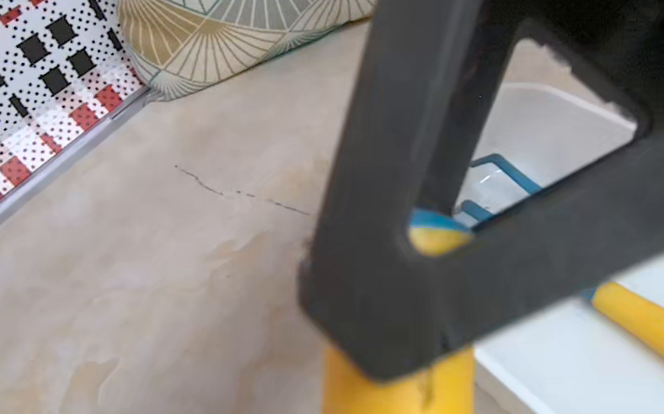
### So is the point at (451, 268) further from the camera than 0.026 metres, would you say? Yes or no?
Yes.

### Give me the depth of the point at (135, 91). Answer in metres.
0.640 metres.

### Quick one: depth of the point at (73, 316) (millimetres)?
423 millimetres.

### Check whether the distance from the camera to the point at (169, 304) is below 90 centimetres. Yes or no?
Yes.

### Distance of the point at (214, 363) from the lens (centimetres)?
36.6 centimetres.

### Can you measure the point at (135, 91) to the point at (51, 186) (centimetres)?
15.0 centimetres.

